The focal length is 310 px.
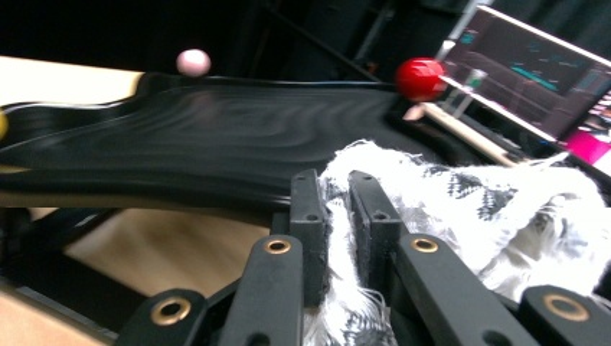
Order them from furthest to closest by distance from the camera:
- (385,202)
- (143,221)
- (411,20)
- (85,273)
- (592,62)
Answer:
(411,20), (592,62), (143,221), (85,273), (385,202)

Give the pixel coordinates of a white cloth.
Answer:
(463,195)

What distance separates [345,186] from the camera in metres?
0.11

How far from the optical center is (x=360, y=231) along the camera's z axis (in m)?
0.08

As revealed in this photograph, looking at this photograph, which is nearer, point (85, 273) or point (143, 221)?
point (85, 273)

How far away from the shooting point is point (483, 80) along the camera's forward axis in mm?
1406

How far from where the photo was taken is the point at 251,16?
140.5 centimetres

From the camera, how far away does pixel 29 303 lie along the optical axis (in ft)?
0.72

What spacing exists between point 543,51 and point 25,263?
167.8 centimetres

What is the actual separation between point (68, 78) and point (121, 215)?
0.922 feet

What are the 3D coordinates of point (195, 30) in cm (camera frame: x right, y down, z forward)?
(-47.4, -61.2, 134.7)

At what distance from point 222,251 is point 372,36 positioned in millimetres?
1958

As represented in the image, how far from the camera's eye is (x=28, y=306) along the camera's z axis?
0.22 m

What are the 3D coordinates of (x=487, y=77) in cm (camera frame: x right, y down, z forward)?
(81.9, -42.9, 139.5)

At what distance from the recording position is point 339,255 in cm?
8.6

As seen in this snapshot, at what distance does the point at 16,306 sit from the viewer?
0.21 m

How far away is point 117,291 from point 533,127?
1.61 meters

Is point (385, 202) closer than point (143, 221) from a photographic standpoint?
Yes
